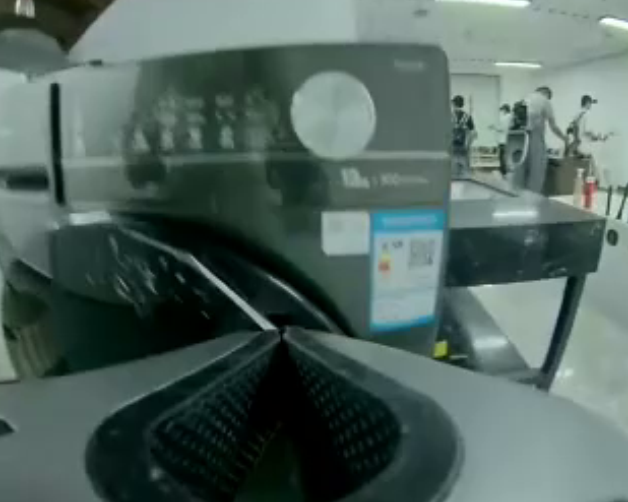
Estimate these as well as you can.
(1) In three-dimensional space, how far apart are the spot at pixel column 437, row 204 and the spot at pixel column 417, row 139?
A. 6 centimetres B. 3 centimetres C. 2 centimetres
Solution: A. 6 centimetres
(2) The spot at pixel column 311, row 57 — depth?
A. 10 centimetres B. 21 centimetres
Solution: B. 21 centimetres
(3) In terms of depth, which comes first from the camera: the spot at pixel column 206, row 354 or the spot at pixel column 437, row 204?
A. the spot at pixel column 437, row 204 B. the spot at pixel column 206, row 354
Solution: B. the spot at pixel column 206, row 354
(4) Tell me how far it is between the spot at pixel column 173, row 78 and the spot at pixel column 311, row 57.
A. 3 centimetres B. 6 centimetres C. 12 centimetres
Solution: C. 12 centimetres
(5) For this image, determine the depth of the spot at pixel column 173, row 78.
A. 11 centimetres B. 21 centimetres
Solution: B. 21 centimetres
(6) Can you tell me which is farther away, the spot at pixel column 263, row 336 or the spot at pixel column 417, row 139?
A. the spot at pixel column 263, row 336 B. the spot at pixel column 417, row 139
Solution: B. the spot at pixel column 417, row 139
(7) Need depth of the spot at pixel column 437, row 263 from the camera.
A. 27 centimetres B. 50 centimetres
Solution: A. 27 centimetres
